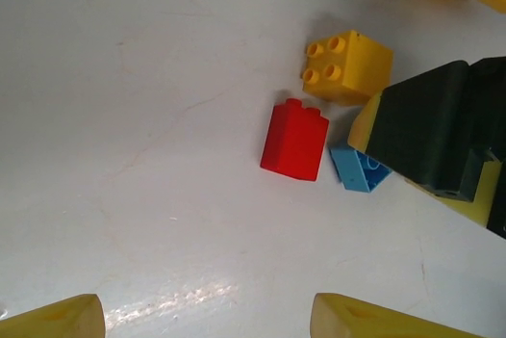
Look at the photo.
> Which edge of the photo, right or left, is the light blue lego seen at (361, 173) nearer to?
right
> Would swinging the camera left bring the yellow brick seen at (348, 66) closer to the middle of the image?
no
> A card covers exactly one half of the image, left or right. Which half must it be if the yellow brick seen at (348, 66) is showing?
left
